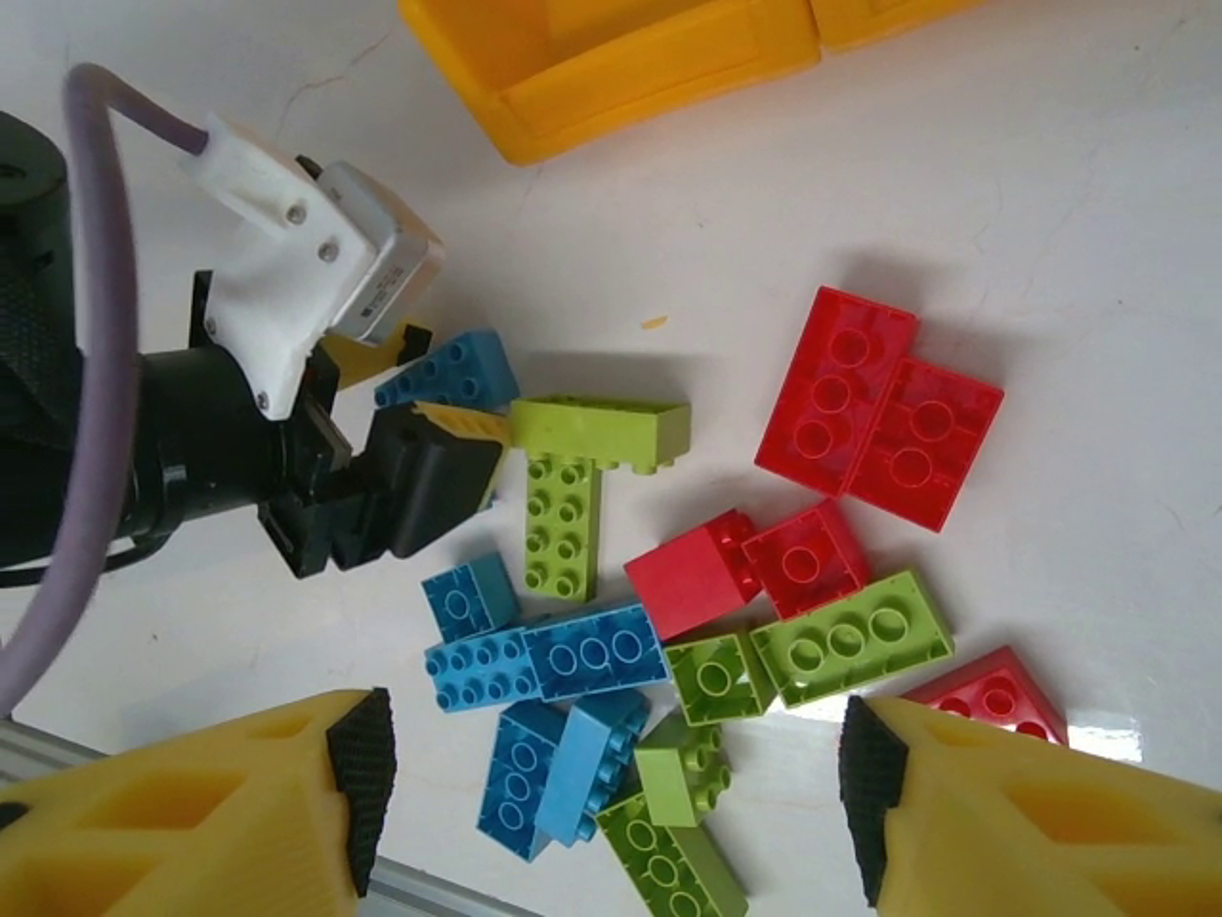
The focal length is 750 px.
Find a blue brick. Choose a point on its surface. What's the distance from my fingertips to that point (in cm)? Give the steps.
Where the fingertips would meet: pixel (618, 727), depth ≈ 9.4 cm
Blue brick: pixel (604, 725), depth ≈ 29.6 cm
Forward = object depth − fingertip depth = 29.6 − 9.4 = 20.2 cm
Right of the fingertips ≈ -0.3 cm
Down from the fingertips ≈ 7.2 cm
Total distance = √(forward² + right² + down²) = √(20.2² + (-0.3)² + 7.2²) = 21.4 cm
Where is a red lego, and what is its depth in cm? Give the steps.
Pixel: (697, 577)
Opposite edges: (644, 604), (743, 555)
Size in pixels = √((743 − 644)² + (604 − 555)²) = 110 px
True size ≈ 4.2 cm
Depth = focal length × true size ÷ size in pixels = 750 × 4.2 ÷ 110 = 28.6 cm
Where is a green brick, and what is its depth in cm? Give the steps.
Pixel: (881, 631)
Opposite edges: (770, 675), (936, 610)
Size in pixels = √((936 − 770)² + (675 − 610)²) = 178 px
True size ≈ 6.5 cm
Depth = focal length × true size ÷ size in pixels = 750 × 6.5 ÷ 178 = 27.4 cm
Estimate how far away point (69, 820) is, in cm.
6.1
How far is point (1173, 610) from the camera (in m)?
0.226
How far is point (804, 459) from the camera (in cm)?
25.4
